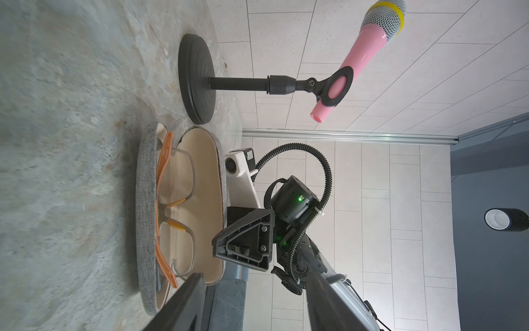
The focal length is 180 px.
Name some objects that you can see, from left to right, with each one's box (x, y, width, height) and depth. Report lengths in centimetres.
1. black microphone stand: [178, 34, 175, 90]; 25.1 cm
2. pink microphone: [311, 0, 95, 123]; 23.4 cm

